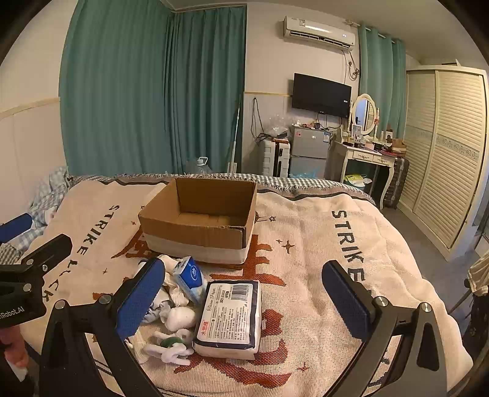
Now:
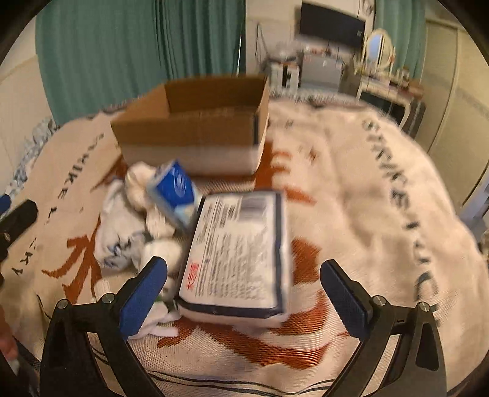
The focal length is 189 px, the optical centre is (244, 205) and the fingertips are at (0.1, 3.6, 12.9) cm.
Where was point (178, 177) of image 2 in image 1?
[192, 270]
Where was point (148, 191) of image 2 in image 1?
[174, 277]
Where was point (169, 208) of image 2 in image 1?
[187, 288]
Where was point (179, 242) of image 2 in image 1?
[193, 309]
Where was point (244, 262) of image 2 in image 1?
[234, 321]
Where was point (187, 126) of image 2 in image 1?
[197, 232]
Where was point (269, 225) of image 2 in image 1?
[248, 302]
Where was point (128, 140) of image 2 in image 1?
[152, 231]
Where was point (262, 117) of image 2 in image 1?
[249, 226]
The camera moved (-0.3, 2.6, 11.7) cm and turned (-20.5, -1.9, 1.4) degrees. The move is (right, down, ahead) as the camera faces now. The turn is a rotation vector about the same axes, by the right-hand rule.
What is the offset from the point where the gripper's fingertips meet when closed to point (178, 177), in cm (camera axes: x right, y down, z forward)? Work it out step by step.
In image 1: (192, 270)
Lens distortion: small
Corrected for the turn = (192, 270) rotated by (20.5, 1.9, -1.4) degrees = (202, 201)
Parallax in x = 202 − 178 = 24 px
Pixels from centre = 202 − 244 = -42 px
Depth = (focal length × move right − pixels from centre × move ahead) / parallax = (189 × (-0.3) − (-42) × 11.7) / 24 = (-56.7 − (-491.4)) / 24 = 434.7 / 24 = 18.1 cm
Right of the camera ≈ -6.6 cm
Down from the camera ≈ -2.7 cm
From the fingertips = (right, down, depth) − fingertips = (-6.6, -2.7, 18.1) − (0.1, 3.6, 12.9) = (-6.7, -6.3, 5.2) cm
Between the fingers? no
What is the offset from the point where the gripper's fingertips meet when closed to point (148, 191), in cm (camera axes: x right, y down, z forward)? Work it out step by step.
In image 1: (174, 277)
Lens distortion: significant, but it mostly cancels in the depth
Corrected for the turn = (174, 277) rotated by (20.5, 1.9, -1.4) degrees = (186, 207)
Parallax in x = 186 − 148 = 38 px
Pixels from centre = 186 − 244 = -58 px
Depth = (focal length × move right − pixels from centre × move ahead) / parallax = (189 × (-0.3) − (-58) × 11.7) / 38 = (-56.7 − (-678.6)) / 38 = 621.9 / 38 = 16.4 cm
Right of the camera ≈ -9.2 cm
Down from the camera ≈ -1.3 cm
From the fingertips = (right, down, depth) − fingertips = (-9.2, -1.3, 16.4) − (0.1, 3.6, 12.9) = (-9.3, -4.9, 3.5) cm
Between the fingers? no
